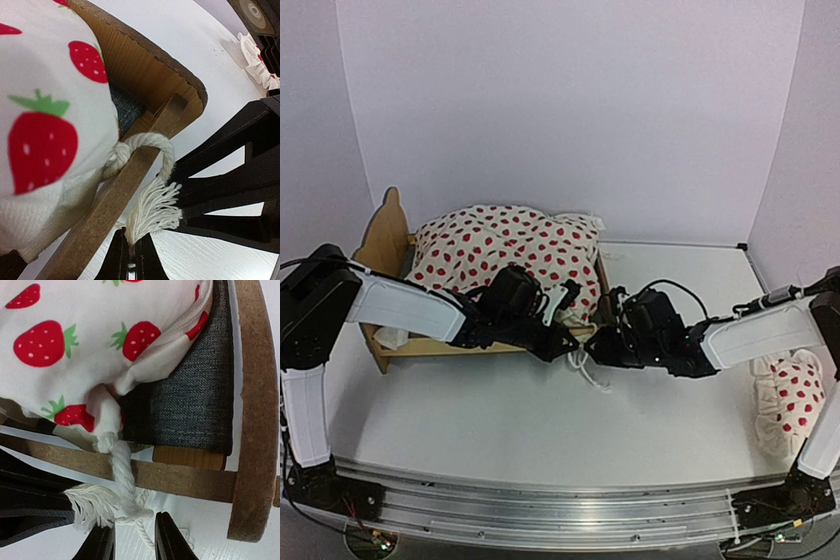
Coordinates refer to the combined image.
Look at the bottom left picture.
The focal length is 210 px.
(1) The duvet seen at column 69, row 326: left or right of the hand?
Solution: left
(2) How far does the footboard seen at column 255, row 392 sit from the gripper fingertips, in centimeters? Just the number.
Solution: 8
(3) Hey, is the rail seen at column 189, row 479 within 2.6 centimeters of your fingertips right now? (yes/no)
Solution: no
